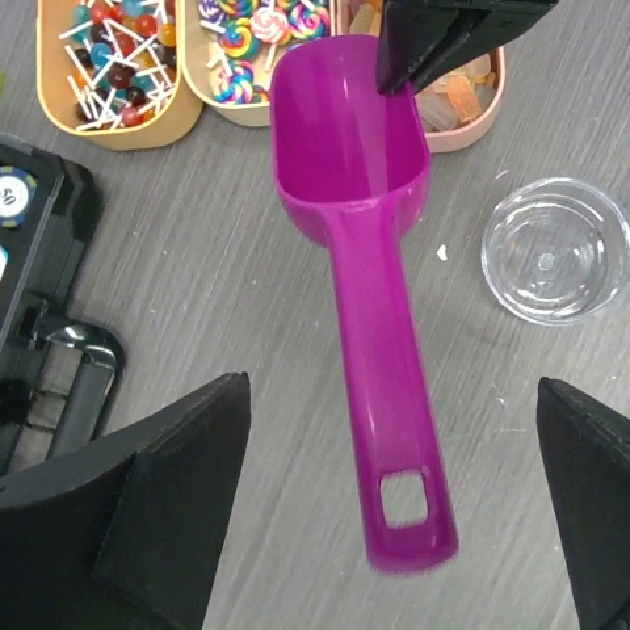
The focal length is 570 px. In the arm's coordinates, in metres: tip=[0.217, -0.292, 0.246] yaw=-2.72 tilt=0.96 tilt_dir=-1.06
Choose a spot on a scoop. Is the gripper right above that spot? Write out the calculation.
Scoop: at (349, 137)
Where the gripper would land: (397, 385)
Error right in the picture: about -0.031 m
Error up in the picture: about 0.104 m
Picture right, in the arm's axes = (cos(yaw), sin(yaw)) = (cos(-2.72), sin(-2.72)) = (-0.912, -0.409)
Picture up, in the arm's axes = (-sin(yaw), cos(yaw)) = (0.409, -0.912)
Move = error right * picture right + error up * picture up = -0.031 * (-0.912, -0.409) + 0.104 * (0.409, -0.912) = (0.071, -0.082) m
Target = tip + move = (0.217, -0.292) + (0.071, -0.082) = (0.288, -0.374) m
Distance to move = sqrt(0.071^2 + (-0.082)^2) = 0.108 m
Lined up (within 0.02 m)? 0.108 >= 0.02, so no
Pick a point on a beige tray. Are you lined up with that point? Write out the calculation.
Beige tray: at (163, 130)
Where the gripper would land: (397, 385)
Error right in the picture: about -0.184 m
Error up in the picture: about 0.162 m
Picture right, in the arm's axes = (cos(yaw), sin(yaw)) = (cos(-2.72), sin(-2.72)) = (-0.912, -0.409)
Picture up, in the arm's axes = (-sin(yaw), cos(yaw)) = (0.409, -0.912)
Move = error right * picture right + error up * picture up = -0.184 * (-0.912, -0.409) + 0.162 * (0.409, -0.912) = (0.234, -0.072) m
Target = tip + move = (0.217, -0.292) + (0.234, -0.072) = (0.451, -0.364) m
Distance to move = sqrt(0.234^2 + (-0.072)^2) = 0.245 m
Lined up (within 0.02 m)? 0.245 >= 0.02, so no
